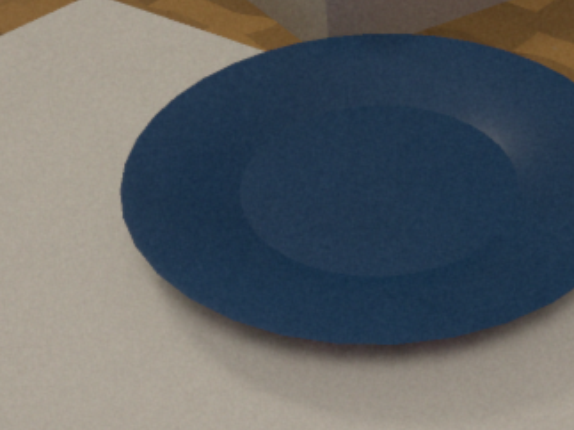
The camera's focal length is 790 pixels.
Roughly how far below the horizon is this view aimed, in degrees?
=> 40
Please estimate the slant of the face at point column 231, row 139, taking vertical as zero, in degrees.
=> 64
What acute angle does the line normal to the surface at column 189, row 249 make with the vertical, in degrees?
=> 16
